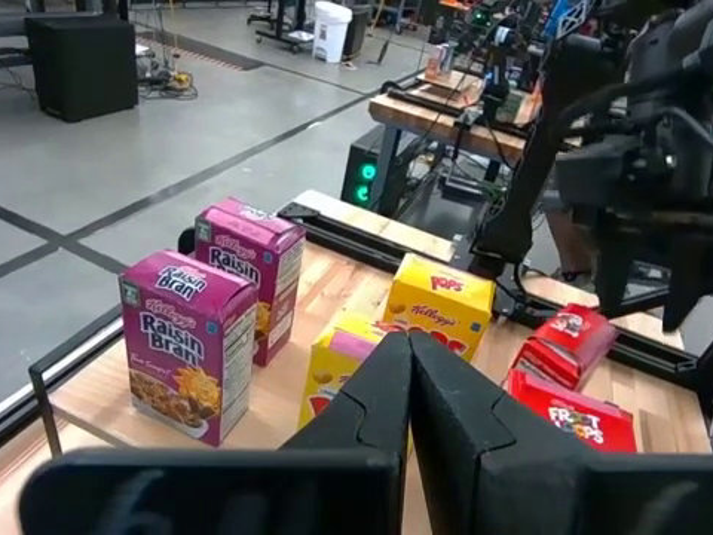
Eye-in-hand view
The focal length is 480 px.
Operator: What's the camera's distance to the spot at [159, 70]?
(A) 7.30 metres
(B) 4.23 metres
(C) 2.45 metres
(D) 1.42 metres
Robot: (B)
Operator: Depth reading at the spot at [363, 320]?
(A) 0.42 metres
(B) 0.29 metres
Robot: (B)
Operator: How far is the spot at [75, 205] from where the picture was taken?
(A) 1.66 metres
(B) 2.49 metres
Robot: (B)
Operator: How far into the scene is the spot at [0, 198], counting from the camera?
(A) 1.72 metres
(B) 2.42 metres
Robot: (B)
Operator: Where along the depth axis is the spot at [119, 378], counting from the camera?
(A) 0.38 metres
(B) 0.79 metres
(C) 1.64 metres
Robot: (A)
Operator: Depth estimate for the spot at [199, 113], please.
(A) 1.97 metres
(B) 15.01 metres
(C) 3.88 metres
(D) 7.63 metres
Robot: (C)
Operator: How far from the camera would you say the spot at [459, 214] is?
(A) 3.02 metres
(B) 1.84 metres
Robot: (A)
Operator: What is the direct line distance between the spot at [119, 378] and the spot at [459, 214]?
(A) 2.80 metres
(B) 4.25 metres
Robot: (A)
